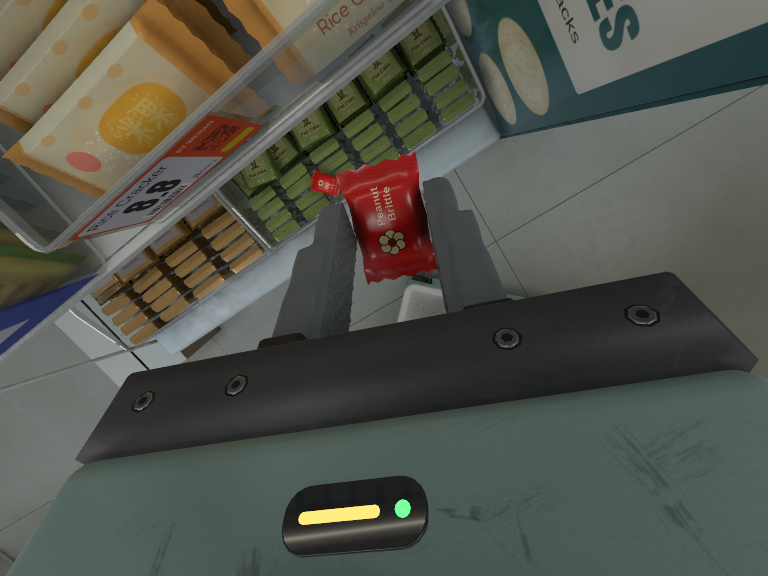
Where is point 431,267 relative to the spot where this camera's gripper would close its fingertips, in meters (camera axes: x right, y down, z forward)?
(0.019, 0.023, 0.003)

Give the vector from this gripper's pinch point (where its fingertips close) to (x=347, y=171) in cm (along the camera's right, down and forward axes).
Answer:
(-1.6, -1.5, -0.6)

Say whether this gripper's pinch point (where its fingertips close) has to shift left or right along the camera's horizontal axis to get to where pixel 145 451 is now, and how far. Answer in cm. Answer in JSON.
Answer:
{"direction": "left", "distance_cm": 4.4}

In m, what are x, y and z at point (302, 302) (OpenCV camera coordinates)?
(-0.023, 0.004, 0.101)

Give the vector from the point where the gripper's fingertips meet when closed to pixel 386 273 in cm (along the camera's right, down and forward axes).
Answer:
(0.0, 2.5, 0.7)

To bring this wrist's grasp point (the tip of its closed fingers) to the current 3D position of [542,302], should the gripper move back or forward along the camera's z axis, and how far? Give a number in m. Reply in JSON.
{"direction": "back", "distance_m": 0.086}

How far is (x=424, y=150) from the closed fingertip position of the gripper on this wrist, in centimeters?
52.6

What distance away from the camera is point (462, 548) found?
39mm

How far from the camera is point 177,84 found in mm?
262

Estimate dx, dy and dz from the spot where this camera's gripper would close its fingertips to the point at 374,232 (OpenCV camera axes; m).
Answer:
(-0.005, 0.009, -0.005)

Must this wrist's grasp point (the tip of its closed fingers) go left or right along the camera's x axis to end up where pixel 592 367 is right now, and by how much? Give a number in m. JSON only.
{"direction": "right", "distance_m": 0.029}

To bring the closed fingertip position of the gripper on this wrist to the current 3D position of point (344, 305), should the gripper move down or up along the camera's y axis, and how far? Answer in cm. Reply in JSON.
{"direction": "down", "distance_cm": 3.8}

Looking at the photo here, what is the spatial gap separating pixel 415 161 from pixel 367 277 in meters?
0.05

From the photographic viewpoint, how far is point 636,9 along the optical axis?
0.20m

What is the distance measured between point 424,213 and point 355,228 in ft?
0.10

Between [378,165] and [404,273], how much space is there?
0.05m

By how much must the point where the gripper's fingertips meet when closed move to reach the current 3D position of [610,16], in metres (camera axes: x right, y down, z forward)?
(0.142, -0.140, 0.075)

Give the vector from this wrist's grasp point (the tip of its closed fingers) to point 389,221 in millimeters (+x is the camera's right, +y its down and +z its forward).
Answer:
(1, 5, -8)

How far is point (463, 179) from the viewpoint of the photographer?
1015 millimetres

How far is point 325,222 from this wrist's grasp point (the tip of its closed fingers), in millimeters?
29
